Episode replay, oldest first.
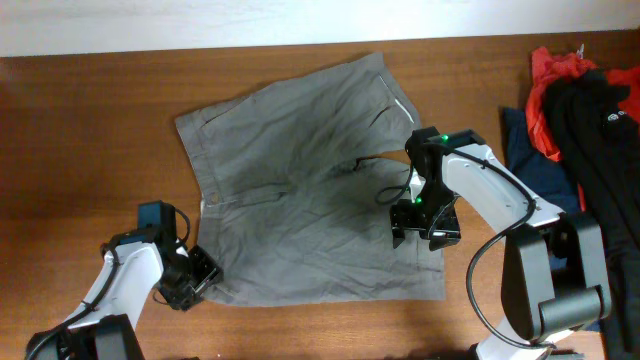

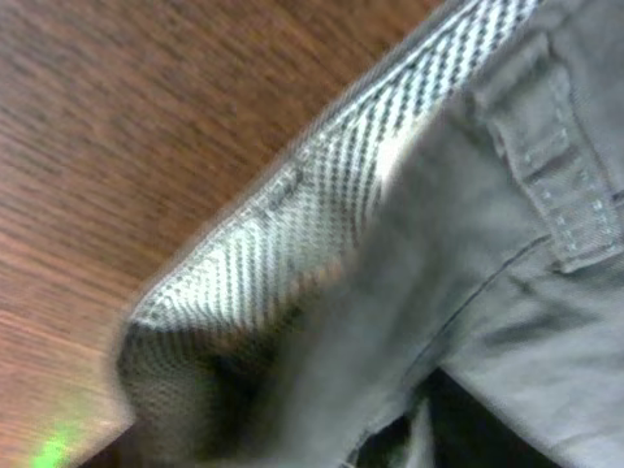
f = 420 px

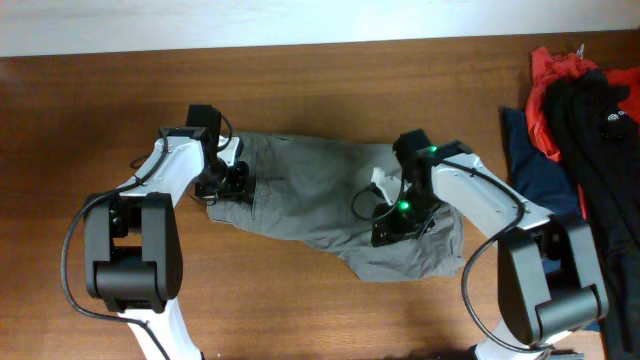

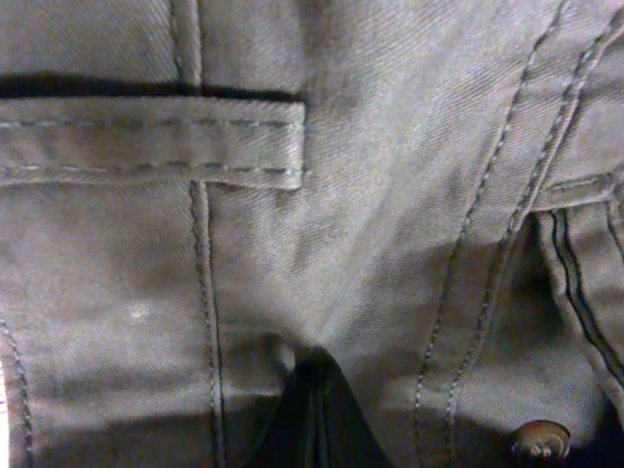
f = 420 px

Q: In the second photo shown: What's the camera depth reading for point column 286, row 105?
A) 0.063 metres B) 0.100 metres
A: A
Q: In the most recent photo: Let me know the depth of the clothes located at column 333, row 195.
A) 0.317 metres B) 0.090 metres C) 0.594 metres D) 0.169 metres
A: B
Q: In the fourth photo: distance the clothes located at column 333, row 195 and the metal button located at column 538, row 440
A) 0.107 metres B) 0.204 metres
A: A
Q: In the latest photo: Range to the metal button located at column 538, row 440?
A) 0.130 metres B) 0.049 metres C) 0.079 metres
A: A
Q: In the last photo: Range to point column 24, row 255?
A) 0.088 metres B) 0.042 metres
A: A
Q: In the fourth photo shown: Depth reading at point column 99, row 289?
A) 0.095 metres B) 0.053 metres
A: A
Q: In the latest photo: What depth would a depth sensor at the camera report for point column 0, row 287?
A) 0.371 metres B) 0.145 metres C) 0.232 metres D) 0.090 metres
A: D
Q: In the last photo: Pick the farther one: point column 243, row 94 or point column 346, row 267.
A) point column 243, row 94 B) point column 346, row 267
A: B
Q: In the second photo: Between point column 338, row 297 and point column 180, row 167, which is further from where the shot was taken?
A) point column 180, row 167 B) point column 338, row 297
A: B
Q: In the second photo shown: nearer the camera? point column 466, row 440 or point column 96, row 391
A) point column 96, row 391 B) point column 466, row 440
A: B
